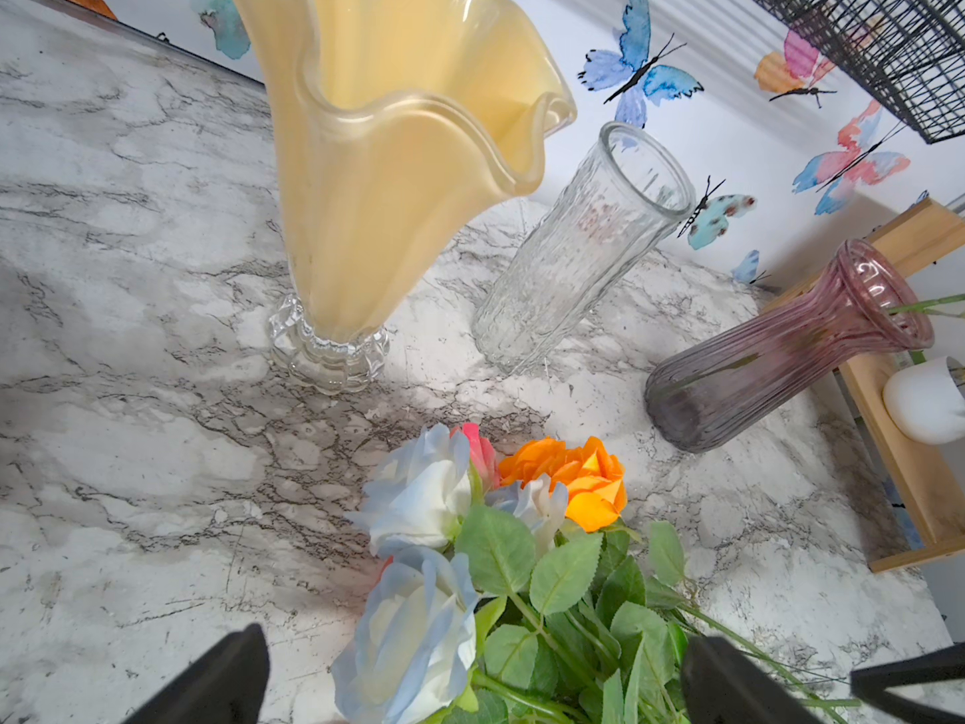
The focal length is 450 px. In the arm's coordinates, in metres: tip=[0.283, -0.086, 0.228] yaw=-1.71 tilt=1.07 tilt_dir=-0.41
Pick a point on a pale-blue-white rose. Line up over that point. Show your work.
Pale-blue-white rose: at (415, 644)
Going straight down, the gripper lands at: (350, 670)
Offset right in the picture: about 0.019 m
Offset up in the picture: about 0.008 m
Picture right, in the arm's axes = (cos(yaw), sin(yaw)) = (cos(-1.71), sin(-1.71)) = (-0.139, -0.990)
Picture up, in the arm's axes = (-sin(yaw), cos(yaw)) = (0.990, -0.139)
Move = offset right * picture right + offset up * picture up = 0.019 * (-0.139, -0.990) + 0.008 * (0.990, -0.139) = (0.005, -0.020) m
Goal = tip + move = (0.283, -0.086) + (0.005, -0.020) = (0.288, -0.106) m
Length of the move = sqrt(0.005^2 + (-0.020)^2) = 0.021 m
Lined up before the move (within 0.02 m)? 0.021 >= 0.02, so no
